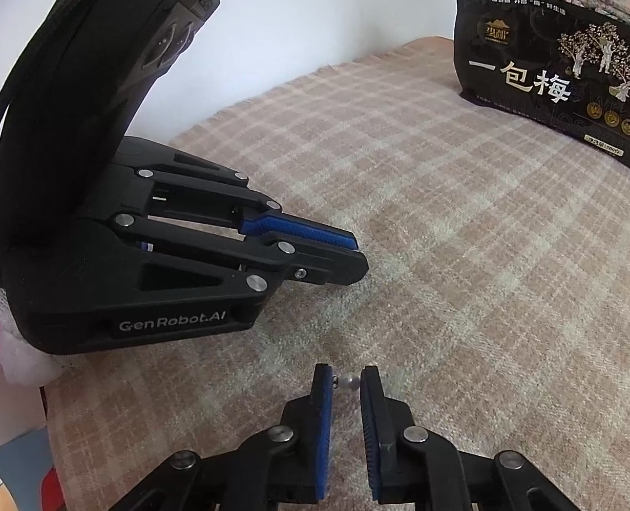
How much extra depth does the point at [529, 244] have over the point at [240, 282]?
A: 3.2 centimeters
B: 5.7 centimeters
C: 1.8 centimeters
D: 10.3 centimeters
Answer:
B
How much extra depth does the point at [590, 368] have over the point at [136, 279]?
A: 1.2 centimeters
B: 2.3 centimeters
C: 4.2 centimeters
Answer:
B
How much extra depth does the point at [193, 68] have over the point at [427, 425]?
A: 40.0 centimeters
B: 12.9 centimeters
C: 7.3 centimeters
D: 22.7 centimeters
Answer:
D
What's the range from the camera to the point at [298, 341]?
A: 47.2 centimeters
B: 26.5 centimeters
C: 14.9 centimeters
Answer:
C
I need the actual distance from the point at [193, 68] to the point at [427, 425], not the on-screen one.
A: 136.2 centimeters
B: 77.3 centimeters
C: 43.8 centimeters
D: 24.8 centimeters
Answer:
C
